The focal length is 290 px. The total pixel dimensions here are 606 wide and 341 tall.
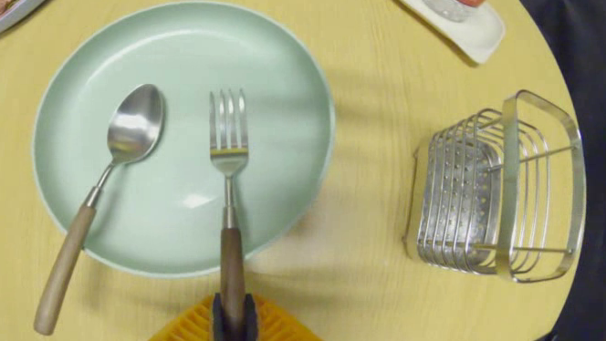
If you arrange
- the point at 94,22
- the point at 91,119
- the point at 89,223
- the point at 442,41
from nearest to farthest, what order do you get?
the point at 89,223 < the point at 91,119 < the point at 94,22 < the point at 442,41

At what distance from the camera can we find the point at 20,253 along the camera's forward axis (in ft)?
0.453

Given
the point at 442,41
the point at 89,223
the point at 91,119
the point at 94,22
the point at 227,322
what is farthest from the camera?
the point at 442,41

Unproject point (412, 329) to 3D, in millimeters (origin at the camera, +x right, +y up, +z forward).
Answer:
(89, -134, 178)

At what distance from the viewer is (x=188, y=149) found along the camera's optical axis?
17.9cm

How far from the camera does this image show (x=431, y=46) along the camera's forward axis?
0.235 metres

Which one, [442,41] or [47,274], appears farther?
[442,41]

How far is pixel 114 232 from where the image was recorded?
0.514ft

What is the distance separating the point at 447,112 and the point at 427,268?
0.140 metres

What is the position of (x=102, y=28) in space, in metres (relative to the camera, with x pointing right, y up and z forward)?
(-0.144, 0.126, 0.157)

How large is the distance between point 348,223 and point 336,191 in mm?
26

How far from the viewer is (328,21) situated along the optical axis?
0.221m

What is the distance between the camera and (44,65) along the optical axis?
6.75 inches

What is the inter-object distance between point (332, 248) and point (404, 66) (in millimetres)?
174

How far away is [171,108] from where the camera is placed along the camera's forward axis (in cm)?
18.1

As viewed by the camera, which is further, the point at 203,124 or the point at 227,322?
the point at 203,124

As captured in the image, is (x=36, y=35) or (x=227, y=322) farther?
(x=36, y=35)

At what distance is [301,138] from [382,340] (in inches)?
6.92

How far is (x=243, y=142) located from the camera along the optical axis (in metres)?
0.182

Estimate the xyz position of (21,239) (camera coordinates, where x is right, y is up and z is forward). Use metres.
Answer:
(-0.213, -0.064, 0.141)

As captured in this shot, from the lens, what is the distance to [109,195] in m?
0.163

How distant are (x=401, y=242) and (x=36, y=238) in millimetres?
268

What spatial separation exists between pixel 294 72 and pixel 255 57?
32 mm
